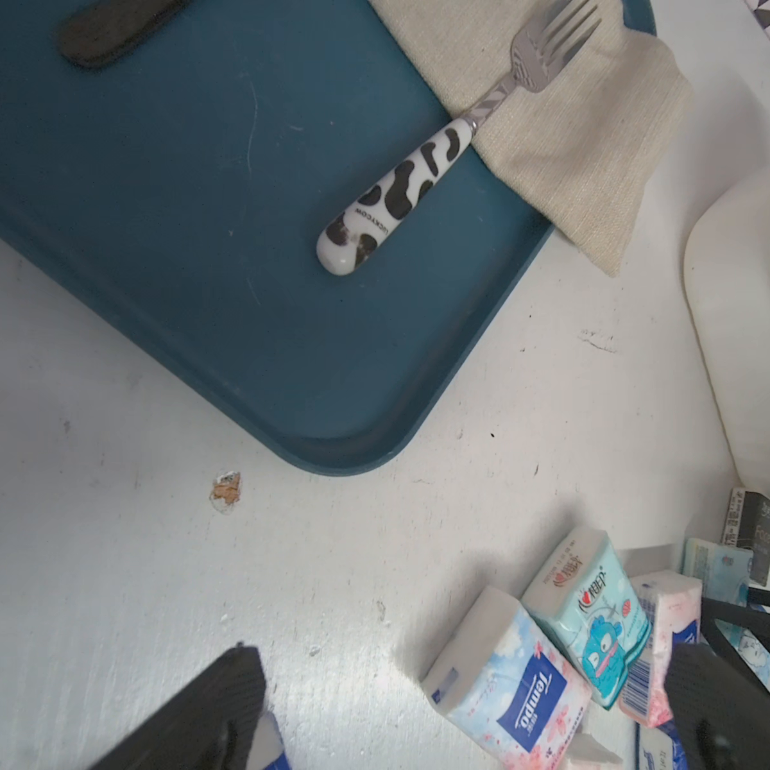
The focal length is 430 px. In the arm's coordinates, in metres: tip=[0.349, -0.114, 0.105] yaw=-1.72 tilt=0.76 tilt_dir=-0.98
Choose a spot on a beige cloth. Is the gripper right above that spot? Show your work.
Beige cloth: at (572, 142)
Spot straight below the gripper: (307, 549)
Error right in the image ≈ 0.118 m
Error up in the image ≈ 0.170 m
Image right, in the arm's axes = (cos(yaw), sin(yaw)) = (cos(-1.72), sin(-1.72)) = (-0.149, -0.989)
Image up, in the arm's axes = (-sin(yaw), cos(yaw)) = (0.989, -0.149)
Move = error right · image right + error up · image up = 0.118 · (-0.149, -0.989) + 0.170 · (0.989, -0.149) = (0.151, -0.142) m
Goal = tip + move = (0.349, -0.114) + (0.151, -0.142) = (0.500, -0.256) m
Distance to move = √(0.151² + (-0.142)²) = 0.207 m
Lined up (within 0.02 m)? 0.207 ≥ 0.02, so no
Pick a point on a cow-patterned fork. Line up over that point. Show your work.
Cow-patterned fork: at (555, 33)
Spot straight below the gripper: (307, 549)
Error right in the image ≈ 0.105 m
Error up in the image ≈ 0.214 m
Image right, in the arm's axes = (cos(yaw), sin(yaw)) = (cos(-1.72), sin(-1.72)) = (-0.149, -0.989)
Image up, in the arm's axes = (-sin(yaw), cos(yaw)) = (0.989, -0.149)
Move = error right · image right + error up · image up = 0.105 · (-0.149, -0.989) + 0.214 · (0.989, -0.149) = (0.196, -0.136) m
Goal = tip + move = (0.349, -0.114) + (0.196, -0.136) = (0.545, -0.250) m
Distance to move = √(0.196² + (-0.136)²) = 0.239 m
Lined up before moving (within 0.02 m)? 0.239 ≥ 0.02, so no
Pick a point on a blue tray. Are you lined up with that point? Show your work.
Blue tray: at (165, 174)
Spot straight below the gripper: (307, 549)
Error right in the image ≈ -0.047 m
Error up in the image ≈ 0.118 m
Image right, in the arm's axes = (cos(yaw), sin(yaw)) = (cos(-1.72), sin(-1.72)) = (-0.149, -0.989)
Image up, in the arm's axes = (-sin(yaw), cos(yaw)) = (0.989, -0.149)
Move = error right · image right + error up · image up = -0.047 · (-0.149, -0.989) + 0.118 · (0.989, -0.149) = (0.124, 0.029) m
Goal = tip + move = (0.349, -0.114) + (0.124, 0.029) = (0.473, -0.085) m
Distance to move = √(0.124² + 0.029²) = 0.127 m
Lined up (within 0.02 m)? 0.127 ≥ 0.02, so no
